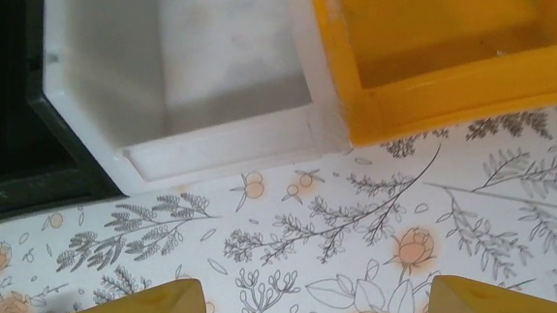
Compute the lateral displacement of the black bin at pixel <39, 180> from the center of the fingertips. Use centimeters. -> 14.2 centimeters left
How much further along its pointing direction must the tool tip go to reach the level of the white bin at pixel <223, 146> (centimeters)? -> 9.8 centimeters
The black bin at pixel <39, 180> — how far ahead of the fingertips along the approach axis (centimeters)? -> 10.0 centimeters
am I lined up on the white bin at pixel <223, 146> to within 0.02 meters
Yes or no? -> no
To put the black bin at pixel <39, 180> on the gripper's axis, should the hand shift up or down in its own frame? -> down
